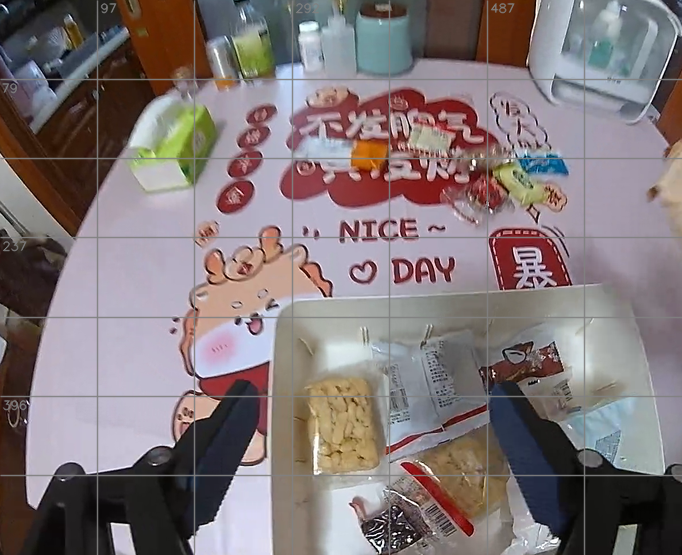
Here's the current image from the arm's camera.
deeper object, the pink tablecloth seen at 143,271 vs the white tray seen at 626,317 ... The pink tablecloth
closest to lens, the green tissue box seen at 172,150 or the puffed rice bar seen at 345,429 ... The puffed rice bar
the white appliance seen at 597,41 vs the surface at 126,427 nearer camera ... The surface at 126,427
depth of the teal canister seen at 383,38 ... 53.1cm
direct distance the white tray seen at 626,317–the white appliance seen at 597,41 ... 53.0cm
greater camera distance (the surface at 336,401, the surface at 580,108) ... The surface at 580,108
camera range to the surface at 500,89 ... 56.5cm
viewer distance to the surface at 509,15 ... 52.6cm
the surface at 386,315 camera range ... 29.7cm
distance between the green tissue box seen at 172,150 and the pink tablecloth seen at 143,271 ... 17.5cm
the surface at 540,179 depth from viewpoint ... 43.5cm
